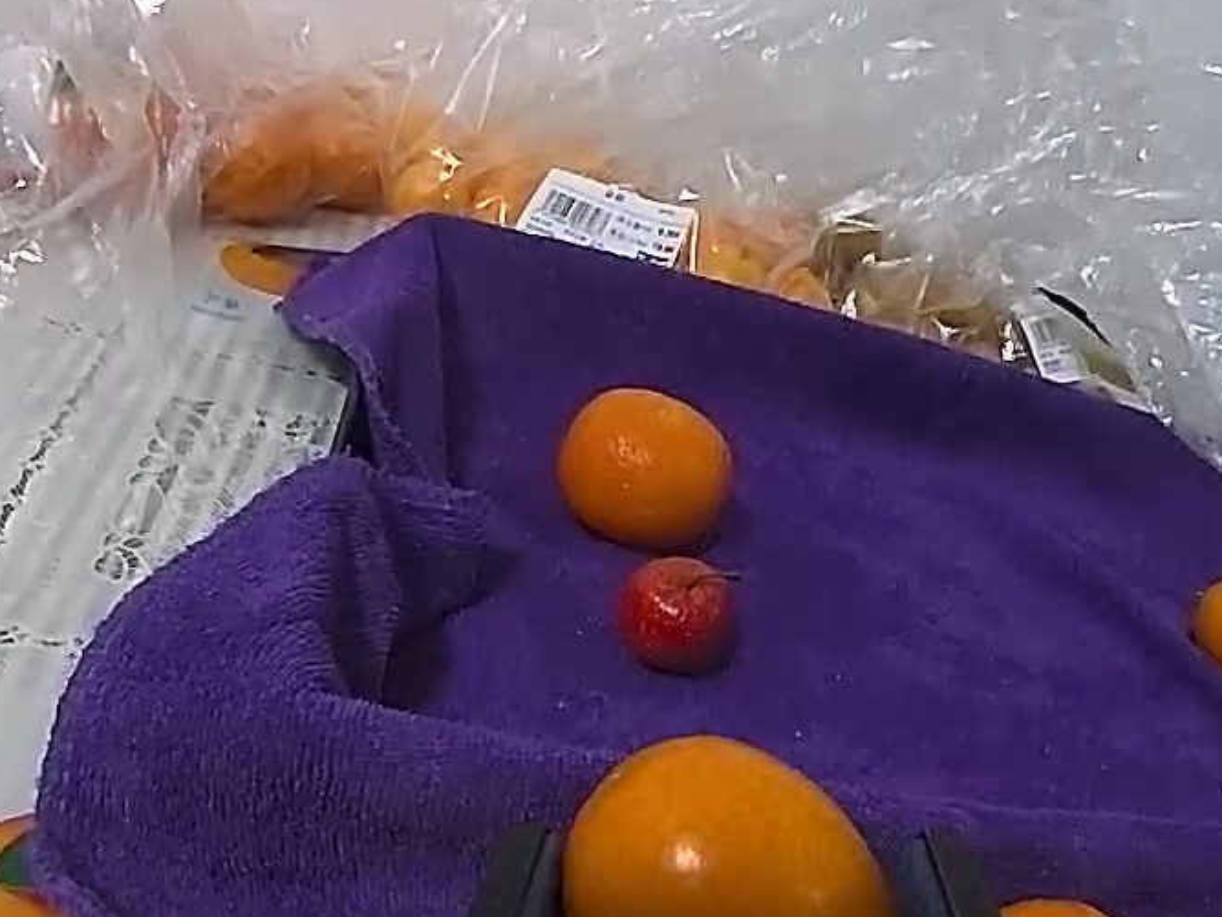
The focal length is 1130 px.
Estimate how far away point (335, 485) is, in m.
0.19
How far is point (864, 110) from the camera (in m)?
0.43
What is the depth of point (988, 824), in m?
0.18
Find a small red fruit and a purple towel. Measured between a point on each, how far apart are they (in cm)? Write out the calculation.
Small red fruit: at (674, 614), depth ≈ 22.7 cm
Purple towel: at (935, 546), depth ≈ 31.8 cm
Difference across the image ≈ 7.1 cm
Depth difference = 31.8 - 22.7 = 9.1 cm
Total distance = sqrt(difference across the image^2 + depth difference^2) = sqrt(7.1^2 + 9.1^2) = 11.5 cm
